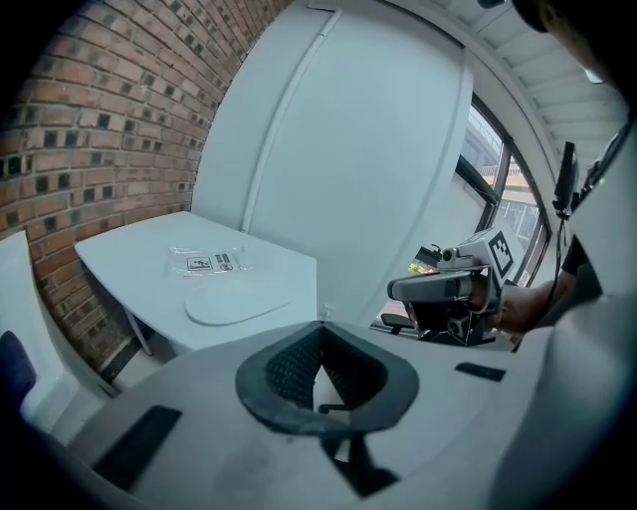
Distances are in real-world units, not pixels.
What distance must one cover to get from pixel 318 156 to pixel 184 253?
71.1cm

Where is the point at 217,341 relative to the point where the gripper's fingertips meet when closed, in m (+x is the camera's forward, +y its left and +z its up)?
(0.118, 0.204, -0.116)

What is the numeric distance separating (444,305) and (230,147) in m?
1.034

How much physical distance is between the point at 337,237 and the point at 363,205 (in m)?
0.221

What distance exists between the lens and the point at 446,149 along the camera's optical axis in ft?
2.057

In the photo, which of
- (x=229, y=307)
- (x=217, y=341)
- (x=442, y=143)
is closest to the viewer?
(x=217, y=341)

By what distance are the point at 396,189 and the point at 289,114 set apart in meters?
0.694

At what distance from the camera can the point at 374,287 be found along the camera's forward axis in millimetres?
929

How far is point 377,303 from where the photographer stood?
0.944 meters

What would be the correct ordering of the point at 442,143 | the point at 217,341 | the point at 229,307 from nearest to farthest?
the point at 217,341
the point at 229,307
the point at 442,143

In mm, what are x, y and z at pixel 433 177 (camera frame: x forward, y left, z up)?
(694, -651, 430)

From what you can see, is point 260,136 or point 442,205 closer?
point 260,136

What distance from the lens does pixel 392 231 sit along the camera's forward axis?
0.808 meters

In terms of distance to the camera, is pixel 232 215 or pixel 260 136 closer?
pixel 260 136

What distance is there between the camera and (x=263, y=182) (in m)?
0.723

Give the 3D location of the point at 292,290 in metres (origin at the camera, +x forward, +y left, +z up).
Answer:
(0.475, 0.092, -0.124)

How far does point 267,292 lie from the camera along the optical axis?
1.369 ft

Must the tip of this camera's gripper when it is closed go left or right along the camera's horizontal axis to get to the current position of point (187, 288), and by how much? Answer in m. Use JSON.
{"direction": "left", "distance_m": 0.335}

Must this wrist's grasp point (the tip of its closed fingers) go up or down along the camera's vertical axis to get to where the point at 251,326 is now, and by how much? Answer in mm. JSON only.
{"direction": "down", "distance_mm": 110}

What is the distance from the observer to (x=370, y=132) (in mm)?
633

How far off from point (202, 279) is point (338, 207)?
67.0 centimetres

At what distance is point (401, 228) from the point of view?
0.802 metres

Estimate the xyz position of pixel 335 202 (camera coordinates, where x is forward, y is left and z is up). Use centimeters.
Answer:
(76.0, -8.1, 25.9)

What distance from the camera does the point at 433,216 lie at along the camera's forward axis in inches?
29.59

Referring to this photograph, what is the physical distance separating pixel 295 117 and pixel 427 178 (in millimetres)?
792

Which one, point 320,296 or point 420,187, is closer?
point 420,187

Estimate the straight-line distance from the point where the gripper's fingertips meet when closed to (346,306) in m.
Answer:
0.939
